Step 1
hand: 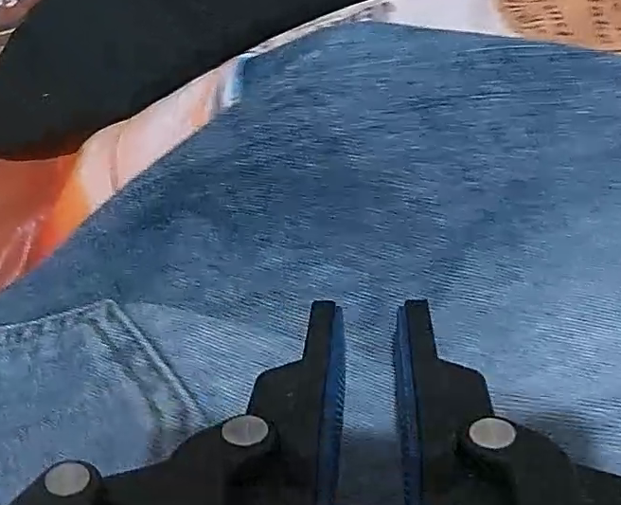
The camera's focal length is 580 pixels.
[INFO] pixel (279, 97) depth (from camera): 14.7 centimeters
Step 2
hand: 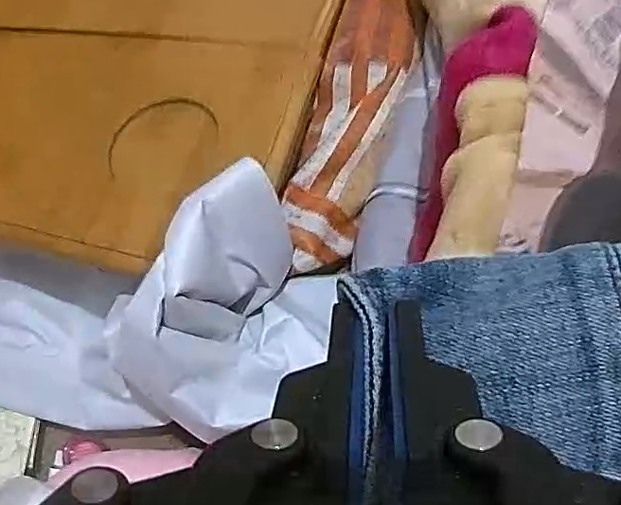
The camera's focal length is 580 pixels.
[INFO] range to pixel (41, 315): 37.5 centimeters
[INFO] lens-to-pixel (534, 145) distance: 20.7 centimeters
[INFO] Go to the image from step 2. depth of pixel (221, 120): 32.4 centimeters
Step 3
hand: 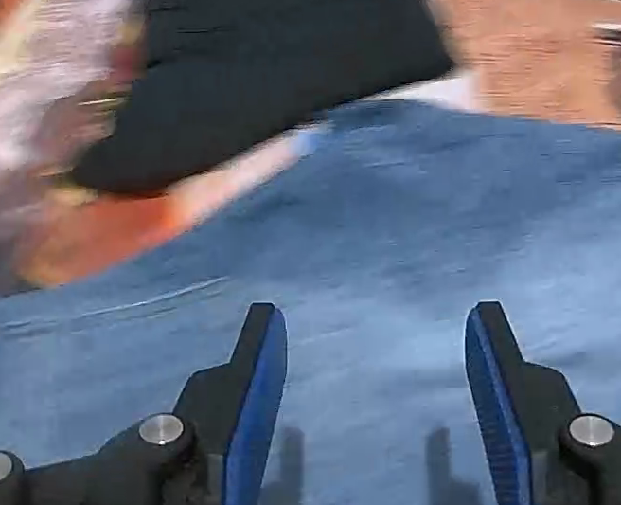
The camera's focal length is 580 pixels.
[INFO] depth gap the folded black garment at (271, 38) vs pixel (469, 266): 14.0 centimeters
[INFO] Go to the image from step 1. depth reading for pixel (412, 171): 14.0 centimeters
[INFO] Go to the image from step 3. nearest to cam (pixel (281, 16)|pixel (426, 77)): Pixel (426, 77)
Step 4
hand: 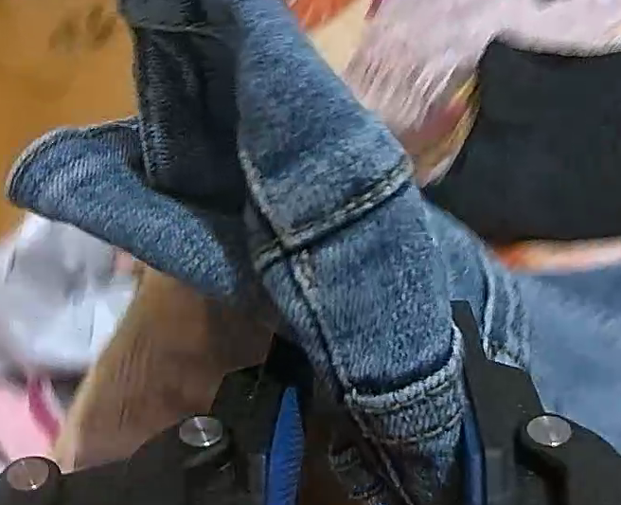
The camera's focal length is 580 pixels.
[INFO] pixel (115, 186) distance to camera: 11.2 centimeters
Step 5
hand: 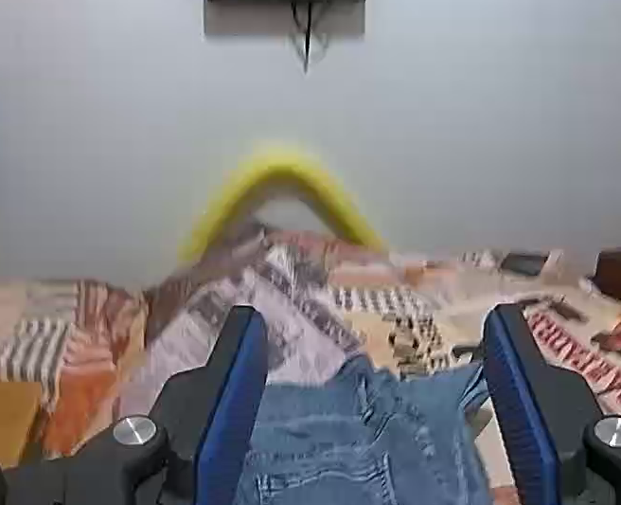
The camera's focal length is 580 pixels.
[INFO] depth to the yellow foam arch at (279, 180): 153.8 centimeters
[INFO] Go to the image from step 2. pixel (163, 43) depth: 35.9 centimeters
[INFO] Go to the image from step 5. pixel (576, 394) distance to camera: 8.8 centimeters
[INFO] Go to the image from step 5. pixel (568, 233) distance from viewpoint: 174.1 centimeters
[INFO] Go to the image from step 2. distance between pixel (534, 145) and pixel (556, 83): 5.3 centimeters
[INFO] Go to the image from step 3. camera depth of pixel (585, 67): 31.1 centimeters
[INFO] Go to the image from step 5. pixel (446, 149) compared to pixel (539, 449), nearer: Pixel (539, 449)
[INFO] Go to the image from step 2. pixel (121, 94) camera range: 34.4 centimeters
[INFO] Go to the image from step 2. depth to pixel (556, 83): 23.7 centimeters
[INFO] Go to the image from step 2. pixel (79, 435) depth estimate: 34.3 centimeters
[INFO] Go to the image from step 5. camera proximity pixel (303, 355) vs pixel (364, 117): Pixel (303, 355)
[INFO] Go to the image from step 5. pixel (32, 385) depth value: 75.6 centimeters
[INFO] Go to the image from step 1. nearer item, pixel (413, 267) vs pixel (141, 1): Pixel (413, 267)
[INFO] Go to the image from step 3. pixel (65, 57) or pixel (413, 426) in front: Pixel (413, 426)
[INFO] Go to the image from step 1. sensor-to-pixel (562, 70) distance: 14.5 centimeters
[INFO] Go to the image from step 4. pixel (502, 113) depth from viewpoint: 42.2 centimeters
